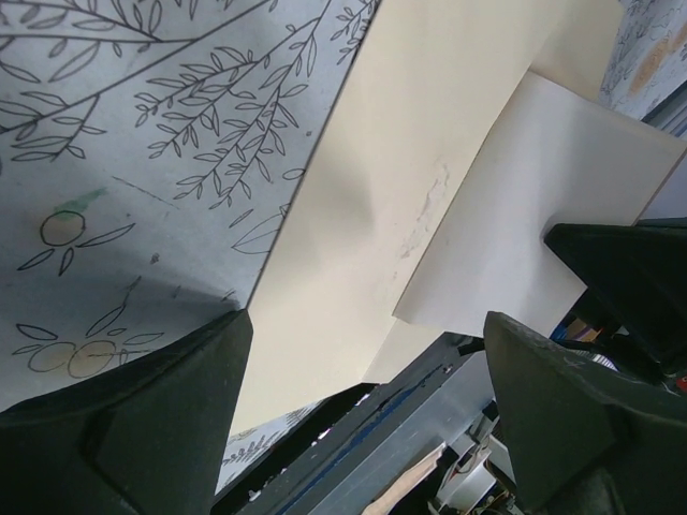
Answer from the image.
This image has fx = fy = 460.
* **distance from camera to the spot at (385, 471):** 48.9 cm
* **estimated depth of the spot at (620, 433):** 6.4 cm
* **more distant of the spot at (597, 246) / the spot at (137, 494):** the spot at (597, 246)
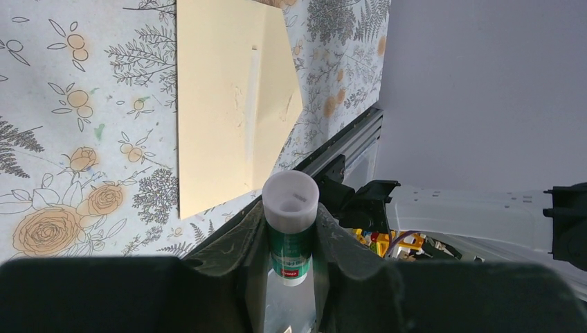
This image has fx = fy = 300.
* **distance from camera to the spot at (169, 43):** 24.4 cm
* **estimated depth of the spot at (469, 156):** 67.5 cm
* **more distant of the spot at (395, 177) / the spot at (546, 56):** the spot at (395, 177)
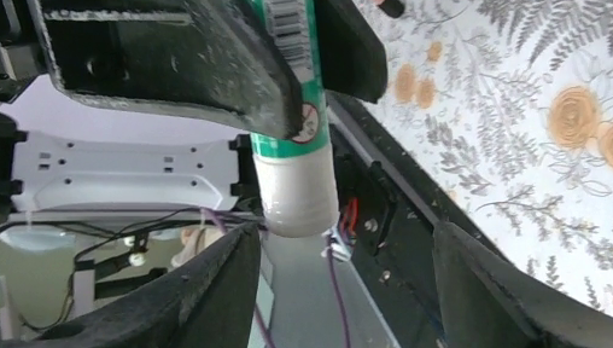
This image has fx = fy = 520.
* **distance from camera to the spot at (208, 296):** 9.7 cm
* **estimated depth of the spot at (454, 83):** 44.2 cm
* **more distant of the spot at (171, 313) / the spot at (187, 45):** the spot at (187, 45)
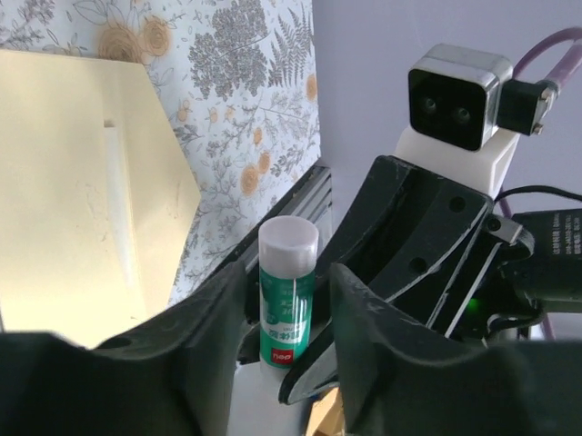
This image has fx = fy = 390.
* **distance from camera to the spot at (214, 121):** 40.1 cm
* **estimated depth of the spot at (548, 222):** 23.0 cm
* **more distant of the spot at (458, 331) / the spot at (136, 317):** the spot at (136, 317)
